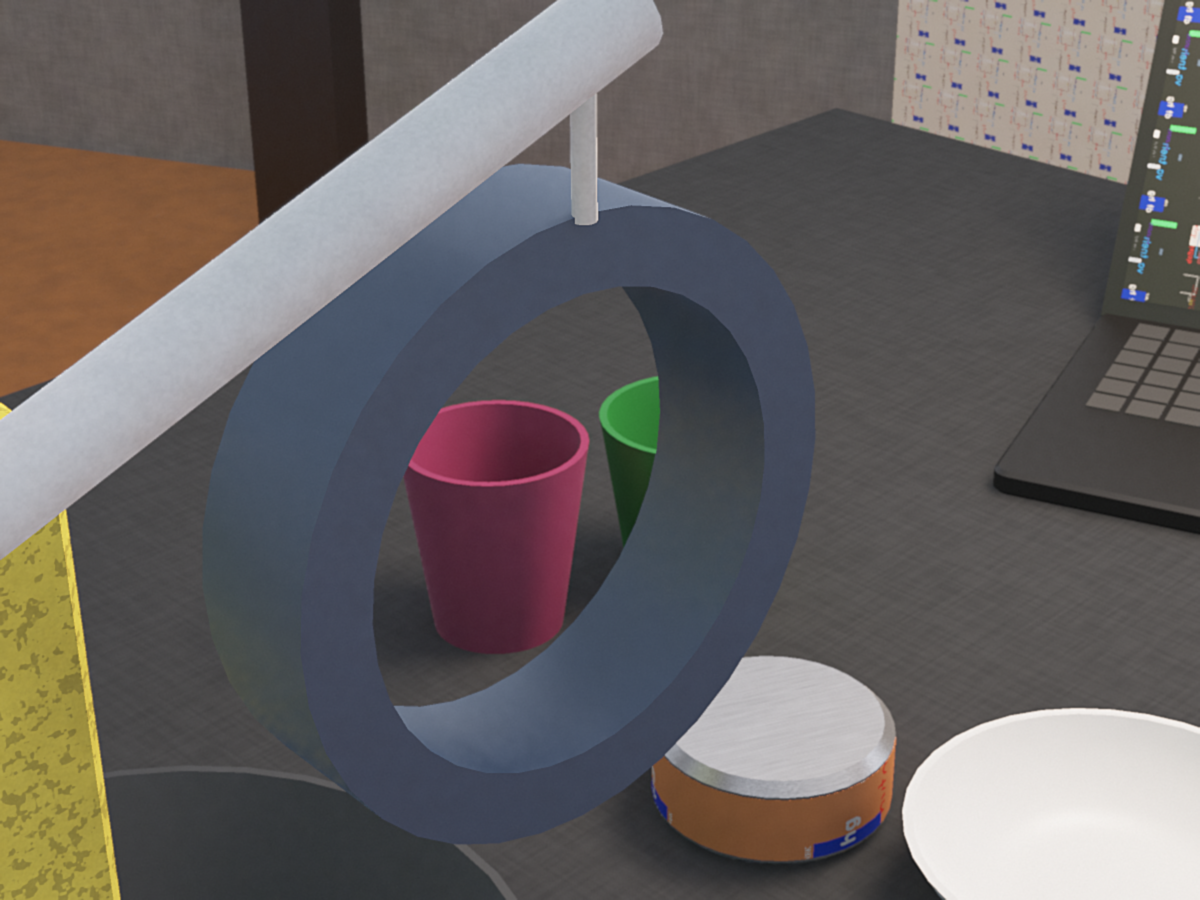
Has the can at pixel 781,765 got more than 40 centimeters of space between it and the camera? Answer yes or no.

yes

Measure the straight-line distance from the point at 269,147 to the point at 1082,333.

roughly 263.3 centimeters

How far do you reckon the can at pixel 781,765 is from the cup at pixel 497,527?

roughly 15.7 centimeters

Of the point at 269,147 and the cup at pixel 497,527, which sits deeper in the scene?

the point at 269,147

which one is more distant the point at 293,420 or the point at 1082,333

the point at 1082,333

